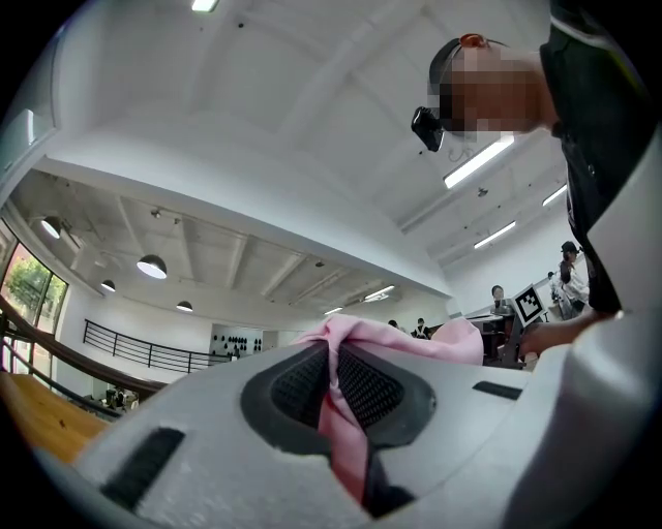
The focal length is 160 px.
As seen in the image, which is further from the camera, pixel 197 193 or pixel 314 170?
pixel 314 170

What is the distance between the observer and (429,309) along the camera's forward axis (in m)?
4.70

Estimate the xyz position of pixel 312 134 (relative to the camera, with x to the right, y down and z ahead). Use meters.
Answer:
(-0.254, -1.906, 1.908)

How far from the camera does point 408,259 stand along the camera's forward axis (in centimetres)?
289.5

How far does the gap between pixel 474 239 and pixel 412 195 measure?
269.7 cm

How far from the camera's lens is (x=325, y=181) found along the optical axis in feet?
7.53

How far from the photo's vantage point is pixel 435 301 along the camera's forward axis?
462.9cm

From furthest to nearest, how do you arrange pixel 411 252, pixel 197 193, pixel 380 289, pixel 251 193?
pixel 380 289
pixel 411 252
pixel 251 193
pixel 197 193

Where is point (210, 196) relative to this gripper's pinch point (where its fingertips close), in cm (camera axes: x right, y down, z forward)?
(-94.4, -57.7, 87.9)

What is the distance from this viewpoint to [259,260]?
4.48m

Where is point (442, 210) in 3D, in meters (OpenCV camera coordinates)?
(2.401, -1.144, 2.824)

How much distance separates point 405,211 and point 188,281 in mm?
7219

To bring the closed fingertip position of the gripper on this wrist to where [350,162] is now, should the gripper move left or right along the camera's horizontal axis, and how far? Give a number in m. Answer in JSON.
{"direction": "right", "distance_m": 0.321}

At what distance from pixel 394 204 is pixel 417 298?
146.97 inches

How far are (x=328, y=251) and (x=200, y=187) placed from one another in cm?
132.2

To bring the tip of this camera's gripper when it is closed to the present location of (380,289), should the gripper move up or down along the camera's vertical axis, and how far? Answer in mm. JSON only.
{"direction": "down", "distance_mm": 930}

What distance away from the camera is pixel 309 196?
1.83 m

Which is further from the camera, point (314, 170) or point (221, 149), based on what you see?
point (314, 170)

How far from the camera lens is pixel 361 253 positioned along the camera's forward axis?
6.317ft

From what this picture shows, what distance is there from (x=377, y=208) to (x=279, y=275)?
3.74 metres

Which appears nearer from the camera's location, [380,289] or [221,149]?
[221,149]

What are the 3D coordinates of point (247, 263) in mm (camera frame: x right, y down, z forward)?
(-2580, 18, 4550)

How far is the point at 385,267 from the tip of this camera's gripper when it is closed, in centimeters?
219.6

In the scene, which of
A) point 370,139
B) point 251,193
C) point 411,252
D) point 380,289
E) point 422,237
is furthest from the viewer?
point 380,289

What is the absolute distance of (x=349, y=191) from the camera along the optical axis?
261.0 cm

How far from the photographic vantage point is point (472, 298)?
148.04 inches

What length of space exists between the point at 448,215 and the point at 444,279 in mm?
2152
